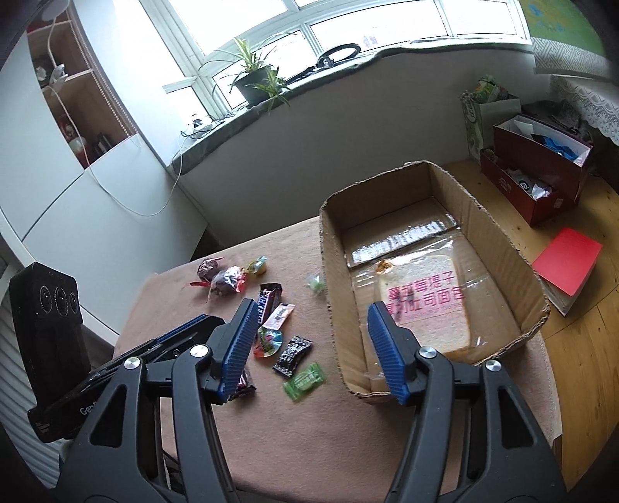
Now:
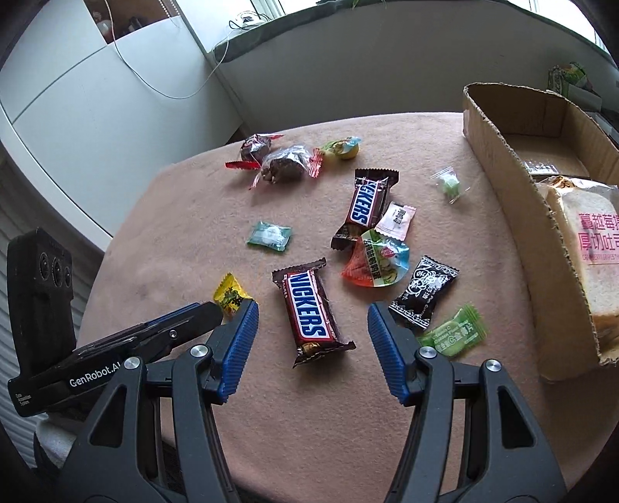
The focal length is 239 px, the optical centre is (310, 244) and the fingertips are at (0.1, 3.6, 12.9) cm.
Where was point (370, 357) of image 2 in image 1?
[265, 394]
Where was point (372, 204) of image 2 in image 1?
[264, 310]
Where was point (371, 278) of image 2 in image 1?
[263, 352]
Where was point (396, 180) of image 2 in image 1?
[281, 289]
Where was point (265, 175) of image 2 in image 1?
[214, 292]
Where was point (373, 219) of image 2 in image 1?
[264, 319]
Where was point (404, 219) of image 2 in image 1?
[282, 316]
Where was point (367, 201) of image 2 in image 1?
[262, 307]
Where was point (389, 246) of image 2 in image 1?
[270, 334]
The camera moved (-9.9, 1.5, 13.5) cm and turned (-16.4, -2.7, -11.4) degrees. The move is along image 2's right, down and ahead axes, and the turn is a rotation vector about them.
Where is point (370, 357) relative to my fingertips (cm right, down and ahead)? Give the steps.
Same point in image 1: (265, 394)
Lens distortion: too large to triangulate
Depth ≈ 13.0 cm
Right of the camera ≈ 3.6 cm
Down from the camera ≈ 6.8 cm
Offset = (right, down, depth) - fingertips = (3.6, 6.8, 13.0) - (0.1, 3.6, 12.9) = (3.5, 3.2, 0.1) cm
Between the fingers? no
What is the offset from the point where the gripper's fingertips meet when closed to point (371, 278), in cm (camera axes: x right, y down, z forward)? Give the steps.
Same point in image 1: (263, 352)
Lens distortion: too large to triangulate
Depth ≈ 15.0 cm
Right of the camera = (x - centre x) · depth / focal length = (371 - 310) · 15.0 / 239 = 3.8 cm
Down from the camera = (y - centre y) · depth / focal length = (278 - 244) · 15.0 / 239 = 2.1 cm
Offset = (right, down, depth) - fingertips = (3.8, 2.1, 15.0) - (0.1, 3.6, 12.9) = (3.7, -1.5, 2.1) cm
Between the fingers? no
